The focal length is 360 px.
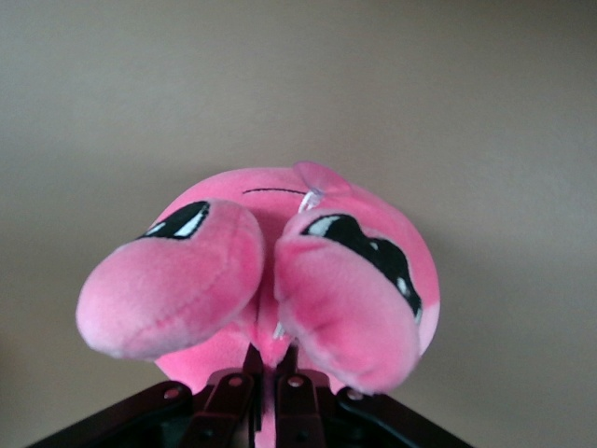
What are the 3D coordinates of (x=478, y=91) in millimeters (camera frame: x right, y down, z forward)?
(131, -99, 264)

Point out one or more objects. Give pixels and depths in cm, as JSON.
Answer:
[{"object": "plush", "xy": [279, 272], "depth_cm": 12.6}]

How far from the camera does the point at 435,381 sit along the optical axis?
0.296m

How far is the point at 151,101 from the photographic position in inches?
10.74

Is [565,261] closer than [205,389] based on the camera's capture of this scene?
No

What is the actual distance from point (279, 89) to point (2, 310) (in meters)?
0.293

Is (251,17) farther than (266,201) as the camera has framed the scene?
Yes

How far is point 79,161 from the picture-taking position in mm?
281

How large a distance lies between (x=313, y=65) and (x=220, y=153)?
9.6cm

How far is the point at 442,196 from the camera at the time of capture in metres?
0.276

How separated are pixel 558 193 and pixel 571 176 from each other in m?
0.015

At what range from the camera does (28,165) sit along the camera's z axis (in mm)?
282

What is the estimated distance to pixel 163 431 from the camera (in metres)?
0.104

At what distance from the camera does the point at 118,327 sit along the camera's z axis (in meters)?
0.102

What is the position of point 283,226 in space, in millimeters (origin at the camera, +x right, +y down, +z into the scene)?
(-8, 0, 164)

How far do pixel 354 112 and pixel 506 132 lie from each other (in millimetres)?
115

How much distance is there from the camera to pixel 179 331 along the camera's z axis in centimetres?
10.5

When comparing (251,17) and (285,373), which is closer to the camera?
(285,373)
